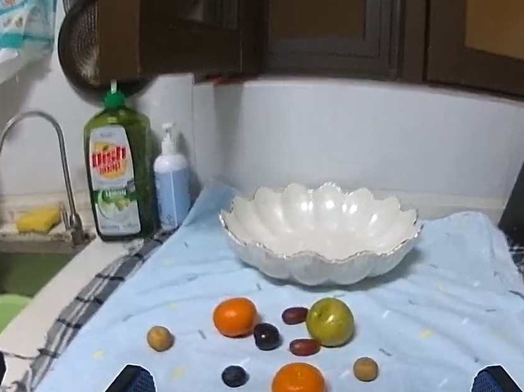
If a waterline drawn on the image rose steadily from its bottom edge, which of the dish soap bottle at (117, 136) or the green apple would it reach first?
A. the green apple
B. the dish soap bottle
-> A
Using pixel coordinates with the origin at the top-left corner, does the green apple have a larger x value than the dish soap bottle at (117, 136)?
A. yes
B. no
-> A
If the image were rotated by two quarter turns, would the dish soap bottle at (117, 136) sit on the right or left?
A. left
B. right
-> B
